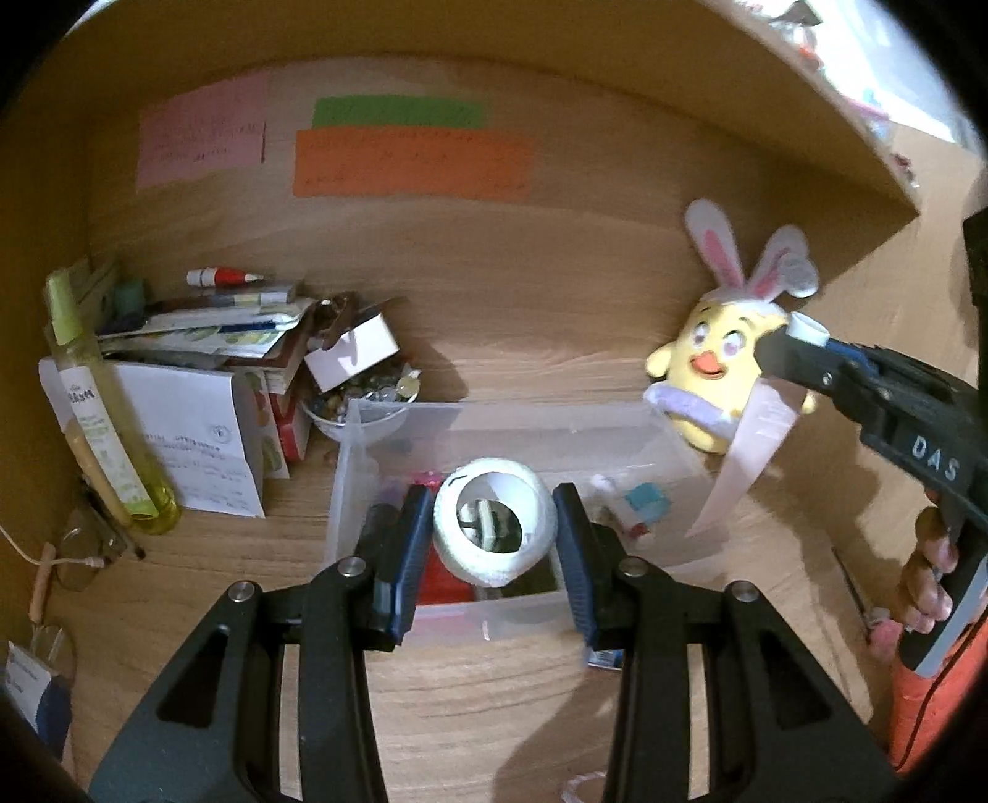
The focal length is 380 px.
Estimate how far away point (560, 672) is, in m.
0.192
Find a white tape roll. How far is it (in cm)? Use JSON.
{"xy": [509, 483], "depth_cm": 11.6}
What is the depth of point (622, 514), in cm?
26.7
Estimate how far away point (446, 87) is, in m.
0.234
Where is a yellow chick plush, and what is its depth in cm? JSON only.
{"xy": [708, 369], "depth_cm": 33.9}
